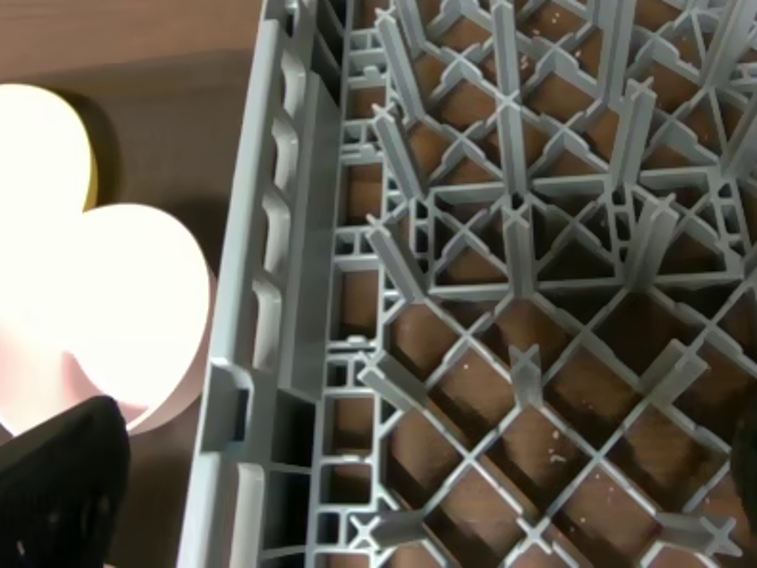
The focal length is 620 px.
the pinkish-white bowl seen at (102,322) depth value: 33.4 centimetres.
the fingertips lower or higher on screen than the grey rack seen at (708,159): Lower.
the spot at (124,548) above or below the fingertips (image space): Below.
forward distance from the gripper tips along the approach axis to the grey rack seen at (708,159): 22.6 centimetres.
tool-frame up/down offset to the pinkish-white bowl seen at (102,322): Down 11.7 centimetres.
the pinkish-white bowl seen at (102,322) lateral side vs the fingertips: Left.
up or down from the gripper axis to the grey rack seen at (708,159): Down.
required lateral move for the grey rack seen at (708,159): Right.
